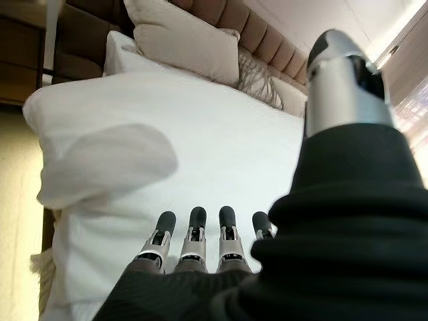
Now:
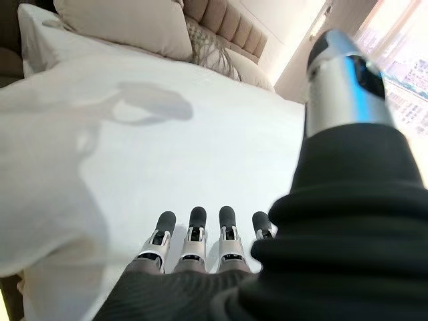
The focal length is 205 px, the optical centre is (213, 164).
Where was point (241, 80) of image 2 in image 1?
[282, 107]
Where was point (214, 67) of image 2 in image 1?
[256, 93]
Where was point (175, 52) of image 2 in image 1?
[222, 77]
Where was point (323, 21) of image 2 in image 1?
[387, 59]
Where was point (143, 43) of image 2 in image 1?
[195, 67]
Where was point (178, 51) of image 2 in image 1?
[225, 77]
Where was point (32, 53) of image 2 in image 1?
[109, 69]
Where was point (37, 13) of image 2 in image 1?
[120, 38]
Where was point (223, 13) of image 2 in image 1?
[276, 46]
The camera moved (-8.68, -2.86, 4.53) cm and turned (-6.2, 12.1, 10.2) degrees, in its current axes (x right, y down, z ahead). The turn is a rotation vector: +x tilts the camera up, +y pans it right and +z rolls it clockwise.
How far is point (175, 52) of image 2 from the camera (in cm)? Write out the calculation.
Same point in image 1: (222, 77)
Lens distortion: small
Corrected for the turn = (222, 77) rotated by (6.2, -12.1, -10.2) degrees = (159, 51)
Disparity in x = 159 - 175 = -16 px
Pixels from centre = 159 - 213 = -54 px
Depth = (focal length * move right - pixels from centre * move ahead) / disparity = (205 * (-8.68) - (-54) * 4.53) / (-16) = (-1779.4 - (-244.62)) / (-16) = -1534.78 / (-16) = 95.9 cm
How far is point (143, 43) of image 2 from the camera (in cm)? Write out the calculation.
Same point in image 1: (195, 67)
Lens distortion: small
Corrected for the turn = (195, 67) rotated by (6.2, -12.1, -10.2) degrees = (126, 42)
Disparity in x = 126 - 143 = -17 px
Pixels from centre = 126 - 213 = -87 px
Depth = (focal length * move right - pixels from centre * move ahead) / disparity = (205 * (-8.68) - (-87) * 4.53) / (-17) = (-1779.4 - (-394.11)) / (-17) = -1385.29 / (-17) = 81.5 cm
